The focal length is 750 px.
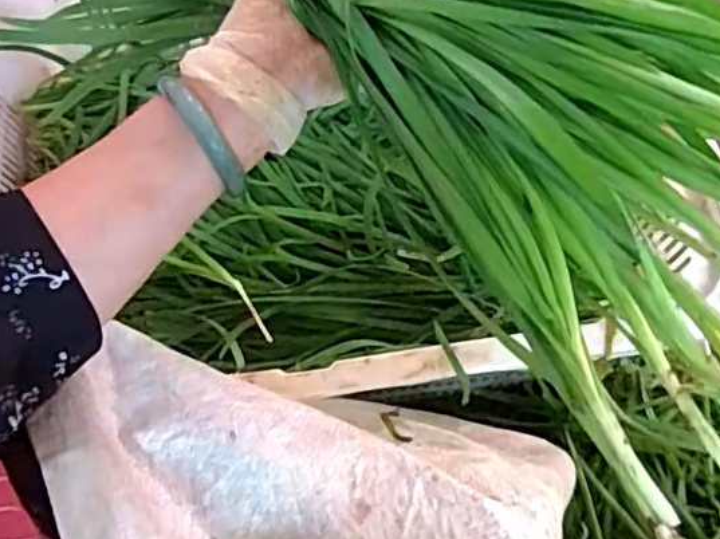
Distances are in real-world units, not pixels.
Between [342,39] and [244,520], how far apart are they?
0.254m

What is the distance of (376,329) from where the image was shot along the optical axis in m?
0.663

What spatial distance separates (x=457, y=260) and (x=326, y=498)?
1.035ft

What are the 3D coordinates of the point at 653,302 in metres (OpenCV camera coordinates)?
(0.111, 0.011, 0.289)

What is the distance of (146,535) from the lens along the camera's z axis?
1.175 feet

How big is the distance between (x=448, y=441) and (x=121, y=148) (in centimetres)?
29.9

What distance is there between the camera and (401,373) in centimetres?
54.0

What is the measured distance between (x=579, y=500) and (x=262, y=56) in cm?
50.9

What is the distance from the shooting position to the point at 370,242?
675mm

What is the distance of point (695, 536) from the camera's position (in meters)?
0.652

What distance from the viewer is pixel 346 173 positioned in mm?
719

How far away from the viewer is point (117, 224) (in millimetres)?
333

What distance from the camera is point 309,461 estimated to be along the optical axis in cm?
41.0

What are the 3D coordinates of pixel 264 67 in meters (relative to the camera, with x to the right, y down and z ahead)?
(-0.047, -0.098, 0.350)

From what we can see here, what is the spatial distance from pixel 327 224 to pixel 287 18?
1.037 ft

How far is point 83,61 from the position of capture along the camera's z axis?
815 mm

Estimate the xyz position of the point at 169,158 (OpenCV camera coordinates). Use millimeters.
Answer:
(-91, -53, 346)

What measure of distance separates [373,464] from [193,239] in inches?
12.69
